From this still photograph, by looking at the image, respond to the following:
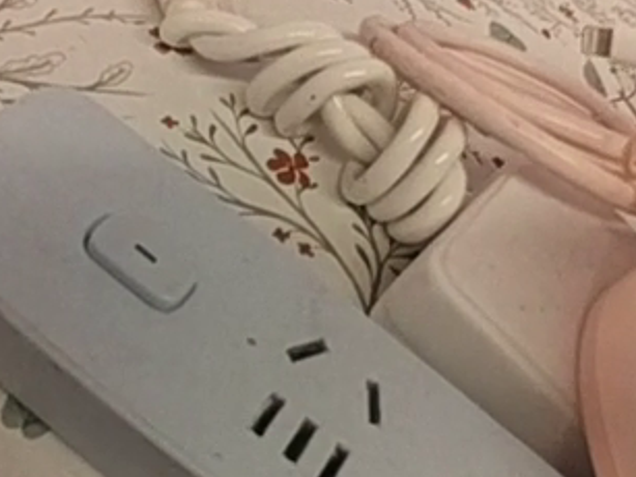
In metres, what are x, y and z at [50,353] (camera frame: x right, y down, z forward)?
(-0.037, 0.015, 0.093)

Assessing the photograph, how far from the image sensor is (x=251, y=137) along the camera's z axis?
0.178 meters

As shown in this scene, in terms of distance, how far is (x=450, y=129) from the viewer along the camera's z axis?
0.164 meters

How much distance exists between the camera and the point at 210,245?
11.5 cm

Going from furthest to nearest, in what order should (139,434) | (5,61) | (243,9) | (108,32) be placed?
(243,9) > (108,32) > (5,61) > (139,434)

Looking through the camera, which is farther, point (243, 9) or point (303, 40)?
point (243, 9)

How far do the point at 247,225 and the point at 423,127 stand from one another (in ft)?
0.188

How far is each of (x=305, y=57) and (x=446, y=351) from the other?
0.245 feet

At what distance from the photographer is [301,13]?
224 millimetres

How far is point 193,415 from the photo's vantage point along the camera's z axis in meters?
0.096

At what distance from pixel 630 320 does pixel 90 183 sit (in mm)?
102

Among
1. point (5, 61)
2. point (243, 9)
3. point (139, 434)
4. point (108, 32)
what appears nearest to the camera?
point (139, 434)

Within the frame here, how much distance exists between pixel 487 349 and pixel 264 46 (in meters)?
0.088

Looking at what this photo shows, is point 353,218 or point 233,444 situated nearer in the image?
point 233,444

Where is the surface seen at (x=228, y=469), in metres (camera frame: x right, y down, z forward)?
(-0.013, 0.032, 0.094)

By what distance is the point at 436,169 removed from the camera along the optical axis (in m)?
0.160

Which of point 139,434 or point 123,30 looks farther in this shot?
point 123,30

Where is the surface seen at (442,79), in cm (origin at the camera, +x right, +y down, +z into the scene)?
(2.8, -3.7, 16.0)

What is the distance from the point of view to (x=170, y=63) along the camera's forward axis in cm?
18.1

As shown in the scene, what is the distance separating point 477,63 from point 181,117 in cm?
7.4

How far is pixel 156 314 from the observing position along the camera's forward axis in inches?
4.08

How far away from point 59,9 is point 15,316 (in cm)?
11.1

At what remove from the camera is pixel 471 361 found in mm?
134
